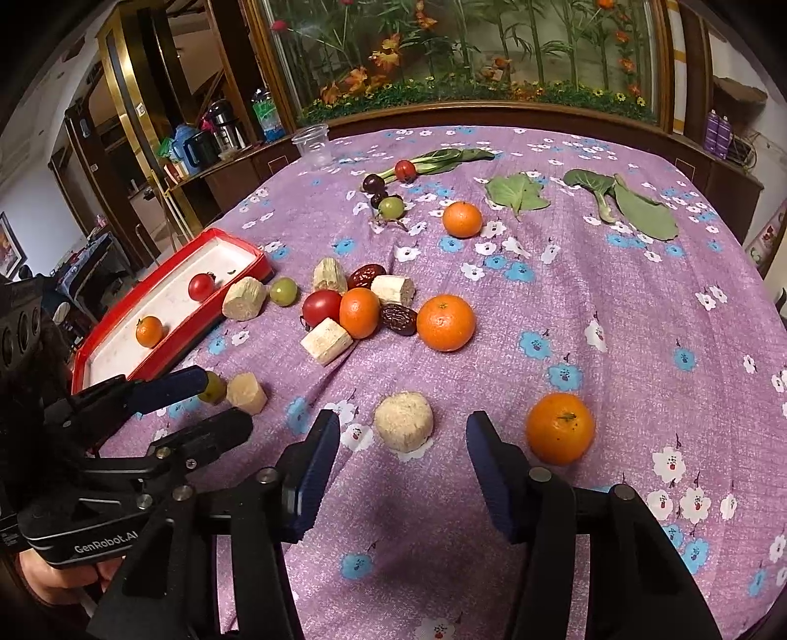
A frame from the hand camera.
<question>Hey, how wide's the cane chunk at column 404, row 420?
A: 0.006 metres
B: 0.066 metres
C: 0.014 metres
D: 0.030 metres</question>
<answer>D</answer>
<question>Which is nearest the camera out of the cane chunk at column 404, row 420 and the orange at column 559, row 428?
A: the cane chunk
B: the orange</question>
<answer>B</answer>
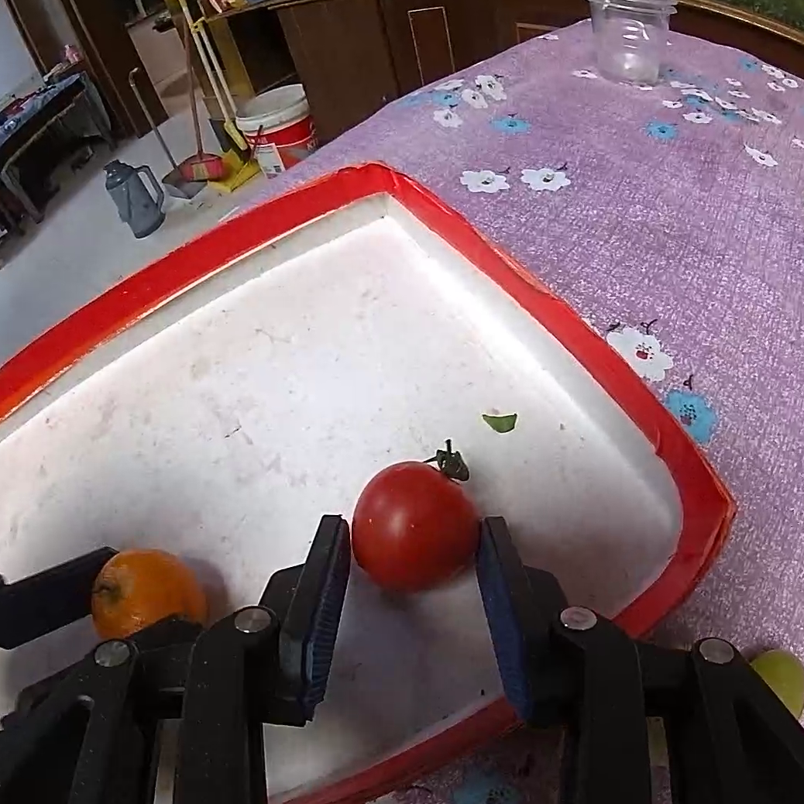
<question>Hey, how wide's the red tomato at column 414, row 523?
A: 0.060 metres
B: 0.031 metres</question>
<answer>B</answer>
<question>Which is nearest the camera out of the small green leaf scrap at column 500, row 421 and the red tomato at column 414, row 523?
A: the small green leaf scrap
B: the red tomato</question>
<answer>B</answer>
